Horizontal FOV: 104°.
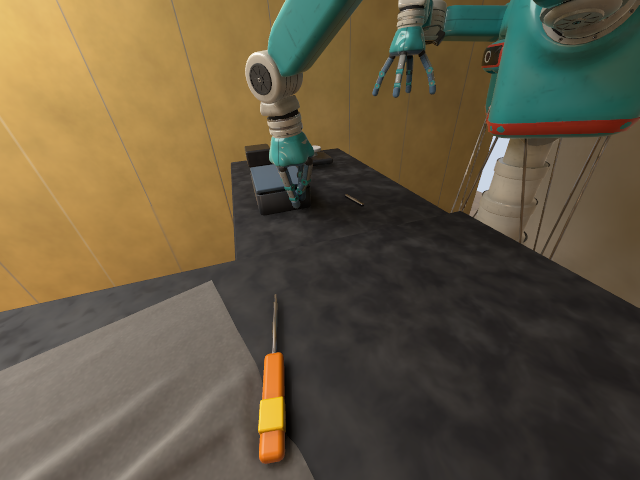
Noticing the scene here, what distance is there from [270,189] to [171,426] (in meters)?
0.414

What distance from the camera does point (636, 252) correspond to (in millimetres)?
1100

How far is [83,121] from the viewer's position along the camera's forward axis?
858 mm

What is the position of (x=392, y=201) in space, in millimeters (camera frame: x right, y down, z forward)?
(170, -90, 586)

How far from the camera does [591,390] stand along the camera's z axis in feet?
0.751

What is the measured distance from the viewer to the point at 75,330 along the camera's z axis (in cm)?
31.9

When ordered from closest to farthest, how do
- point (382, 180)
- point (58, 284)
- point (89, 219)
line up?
point (382, 180) < point (89, 219) < point (58, 284)

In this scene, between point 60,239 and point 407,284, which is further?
point 60,239

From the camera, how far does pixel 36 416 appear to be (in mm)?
235

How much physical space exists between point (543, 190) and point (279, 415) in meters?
1.799

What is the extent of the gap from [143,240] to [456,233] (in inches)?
48.65

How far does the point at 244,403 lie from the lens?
0.231 meters

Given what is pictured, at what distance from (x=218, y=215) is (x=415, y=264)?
3.304 feet

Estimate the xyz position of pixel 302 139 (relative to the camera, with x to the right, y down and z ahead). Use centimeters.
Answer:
(-3.1, -17.8, 44.3)

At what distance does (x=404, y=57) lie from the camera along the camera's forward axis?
1.909ft

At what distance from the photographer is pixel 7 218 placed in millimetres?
932

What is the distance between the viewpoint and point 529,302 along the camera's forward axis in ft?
1.040

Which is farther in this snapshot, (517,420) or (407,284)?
(407,284)

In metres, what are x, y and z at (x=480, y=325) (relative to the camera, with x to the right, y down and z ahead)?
(0.188, 0.100, 0.293)

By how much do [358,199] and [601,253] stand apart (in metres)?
1.421

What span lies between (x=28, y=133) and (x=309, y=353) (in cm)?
120.8

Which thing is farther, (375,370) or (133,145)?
(133,145)

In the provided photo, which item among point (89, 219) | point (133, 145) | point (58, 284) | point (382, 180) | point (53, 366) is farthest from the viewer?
point (58, 284)
